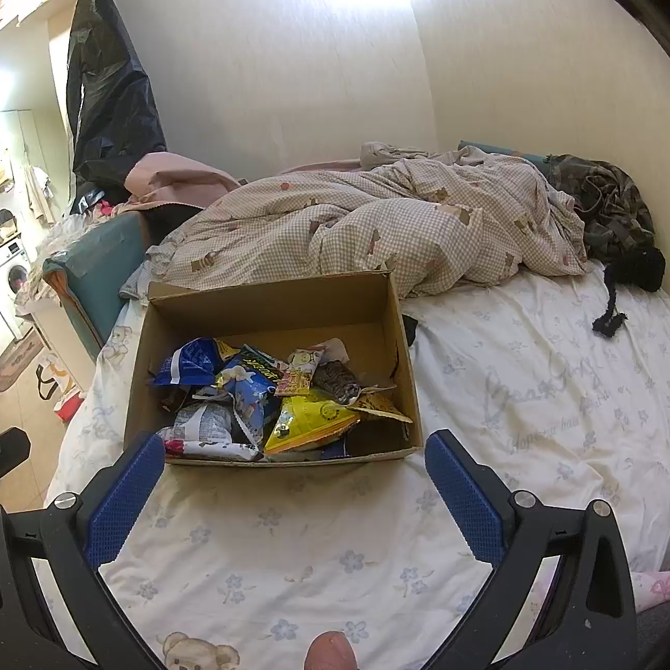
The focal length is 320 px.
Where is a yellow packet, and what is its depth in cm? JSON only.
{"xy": [307, 422], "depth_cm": 28.4}
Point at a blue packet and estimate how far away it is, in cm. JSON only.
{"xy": [191, 363], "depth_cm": 33.4}
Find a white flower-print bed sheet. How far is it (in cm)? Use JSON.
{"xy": [307, 556], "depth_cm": 24.4}
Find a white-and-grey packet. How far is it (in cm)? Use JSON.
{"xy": [206, 428], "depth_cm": 30.4}
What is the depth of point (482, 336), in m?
0.420
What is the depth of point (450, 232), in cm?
45.4
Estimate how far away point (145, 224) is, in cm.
90.2
